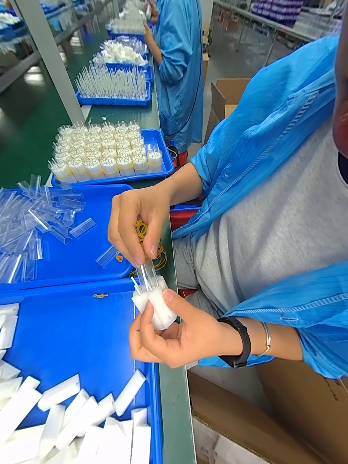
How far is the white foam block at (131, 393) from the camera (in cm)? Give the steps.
Opposite edges: (142, 373), (116, 413)
True span ~ 6.8 cm
Apparent span = sqrt((142 - 116)**2 + (413 - 373)**2) = 48 px
Focal length ~ 150 px
Distance = focal length * true span / apparent span = 150 * 6.8 / 48 = 21.2 cm
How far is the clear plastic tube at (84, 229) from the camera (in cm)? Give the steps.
Opposite edges: (71, 236), (93, 220)
True span ~ 6.3 cm
Apparent span = sqrt((93 - 71)**2 + (236 - 220)**2) = 27 px
Distance = focal length * true span / apparent span = 150 * 6.3 / 27 = 35.0 cm
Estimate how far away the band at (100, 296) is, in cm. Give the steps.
Opposite edges: (93, 296), (108, 296)
True span ~ 2.8 cm
Apparent span = 108 - 93 = 15 px
Distance = focal length * true span / apparent span = 150 * 2.8 / 15 = 28.0 cm
